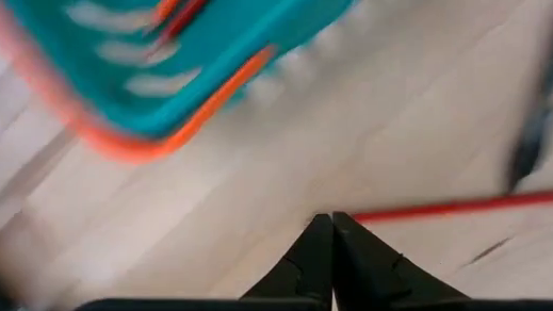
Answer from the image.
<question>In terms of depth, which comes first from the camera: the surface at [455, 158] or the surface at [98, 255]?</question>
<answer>surface at [455, 158]</answer>
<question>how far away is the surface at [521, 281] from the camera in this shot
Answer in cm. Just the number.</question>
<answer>19.5</answer>
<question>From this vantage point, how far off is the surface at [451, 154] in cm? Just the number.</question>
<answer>20.1</answer>
